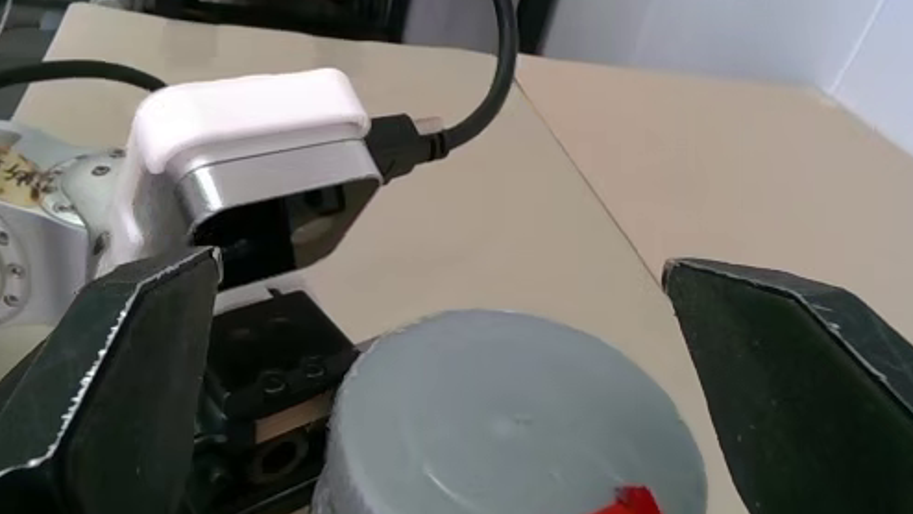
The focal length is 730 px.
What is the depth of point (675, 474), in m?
0.088
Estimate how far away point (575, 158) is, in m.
0.583
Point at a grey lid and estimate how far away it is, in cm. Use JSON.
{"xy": [488, 428], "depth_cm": 9.1}
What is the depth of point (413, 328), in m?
0.105
